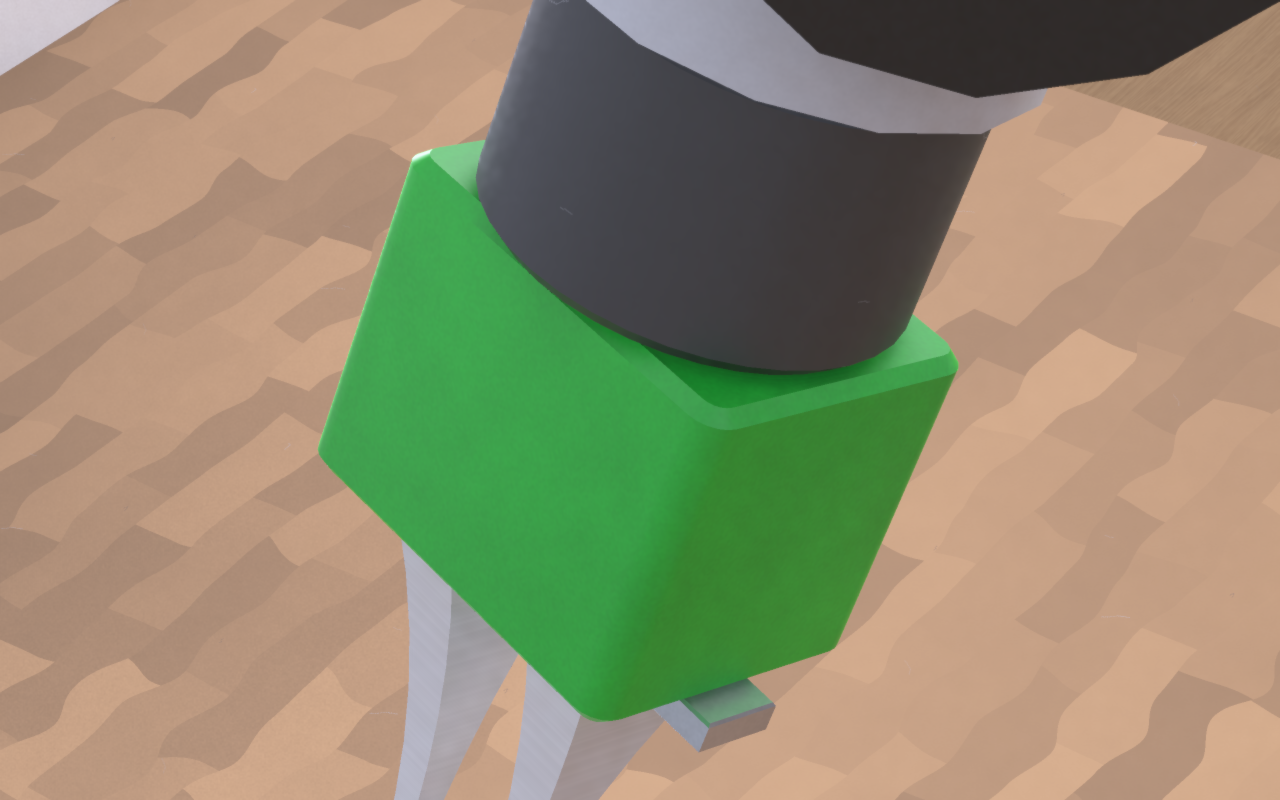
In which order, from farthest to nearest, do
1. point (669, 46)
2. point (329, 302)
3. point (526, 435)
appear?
1. point (329, 302)
2. point (526, 435)
3. point (669, 46)

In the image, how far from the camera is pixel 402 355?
560mm

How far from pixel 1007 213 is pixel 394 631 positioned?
0.305 m

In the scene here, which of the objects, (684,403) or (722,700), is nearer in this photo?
(684,403)

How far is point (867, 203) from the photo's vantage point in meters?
0.511

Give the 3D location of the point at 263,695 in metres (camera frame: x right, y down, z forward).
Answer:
(-0.117, 0.092, 1.104)

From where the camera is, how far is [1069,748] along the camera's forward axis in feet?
3.495

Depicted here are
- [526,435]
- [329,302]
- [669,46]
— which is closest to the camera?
[669,46]

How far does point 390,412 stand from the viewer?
22.21 inches

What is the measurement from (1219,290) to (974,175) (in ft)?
0.370

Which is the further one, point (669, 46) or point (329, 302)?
point (329, 302)

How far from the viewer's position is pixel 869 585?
1.130 metres

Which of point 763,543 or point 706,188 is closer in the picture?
point 706,188

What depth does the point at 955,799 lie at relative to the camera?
105.0 centimetres

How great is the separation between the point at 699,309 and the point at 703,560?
41 millimetres

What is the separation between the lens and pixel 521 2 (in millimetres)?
1430

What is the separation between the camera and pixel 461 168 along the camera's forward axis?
55.1cm

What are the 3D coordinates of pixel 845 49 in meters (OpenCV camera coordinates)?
(0.027, -0.046, 0.468)

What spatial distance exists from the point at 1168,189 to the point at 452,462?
0.782m

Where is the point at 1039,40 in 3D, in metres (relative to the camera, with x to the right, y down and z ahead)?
(0.053, -0.048, 0.472)

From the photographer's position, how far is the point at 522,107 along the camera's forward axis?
525mm

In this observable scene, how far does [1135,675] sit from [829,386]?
1.897 feet

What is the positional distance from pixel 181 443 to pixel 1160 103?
74.48 inches
